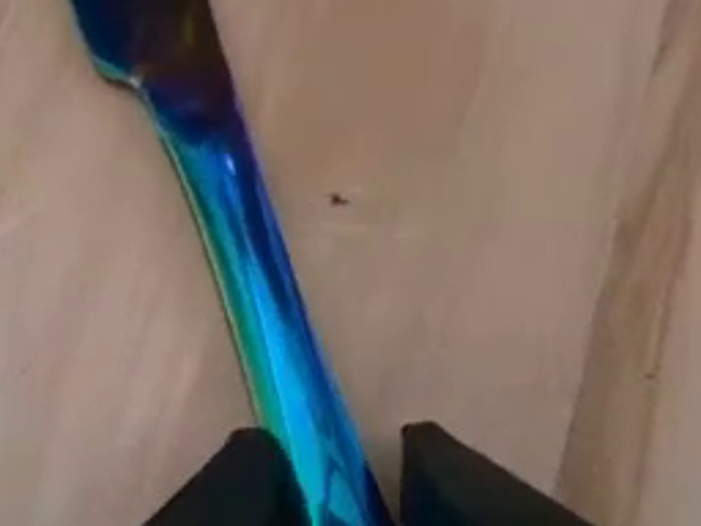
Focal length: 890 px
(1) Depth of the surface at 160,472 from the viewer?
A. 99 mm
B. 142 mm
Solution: A. 99 mm
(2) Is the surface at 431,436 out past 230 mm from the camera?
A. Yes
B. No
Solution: B. No
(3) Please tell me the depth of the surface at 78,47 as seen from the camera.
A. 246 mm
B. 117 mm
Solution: B. 117 mm
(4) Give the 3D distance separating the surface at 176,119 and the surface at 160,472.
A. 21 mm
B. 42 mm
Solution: B. 42 mm
